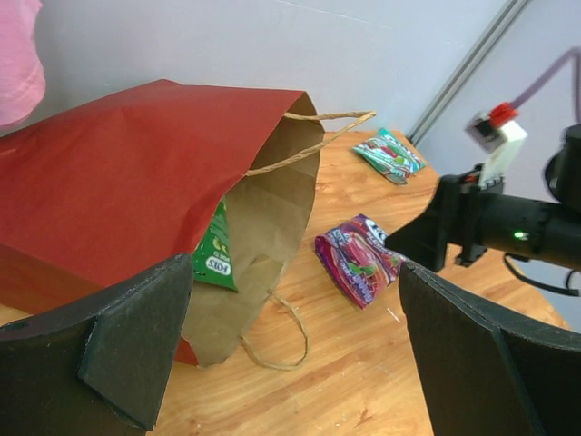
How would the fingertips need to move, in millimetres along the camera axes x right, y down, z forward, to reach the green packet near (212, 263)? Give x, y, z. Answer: (-100, 33, 282)
